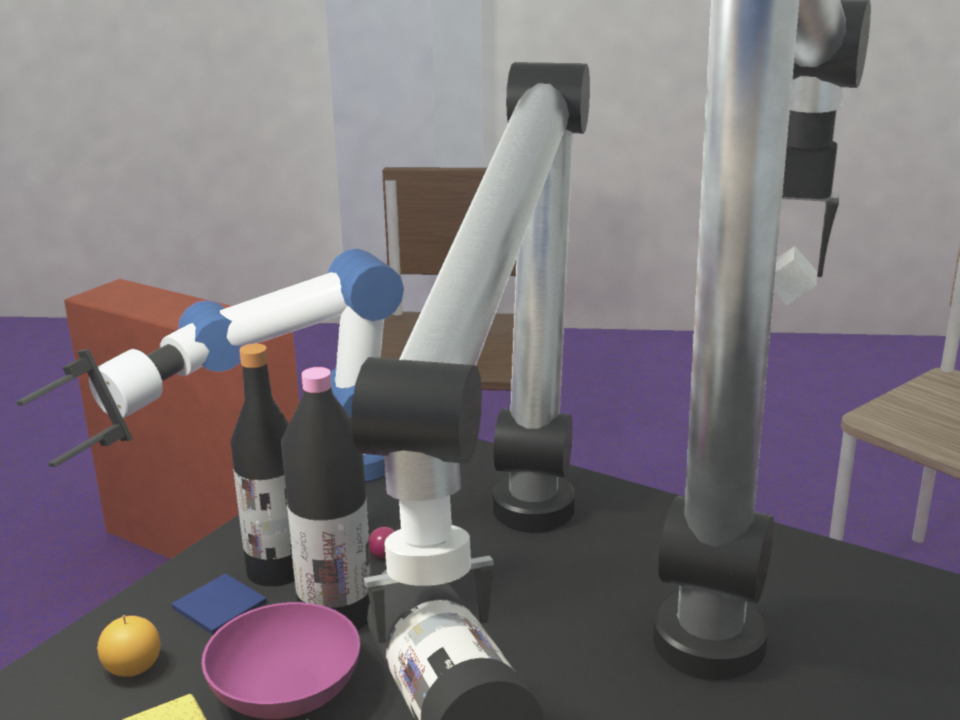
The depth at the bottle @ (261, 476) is 1.28 meters.
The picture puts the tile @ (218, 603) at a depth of 1.30 meters.
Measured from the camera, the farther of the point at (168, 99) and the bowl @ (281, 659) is the point at (168, 99).
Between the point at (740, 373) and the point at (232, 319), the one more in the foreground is the point at (740, 373).
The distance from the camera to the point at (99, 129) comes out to 3.86 meters.
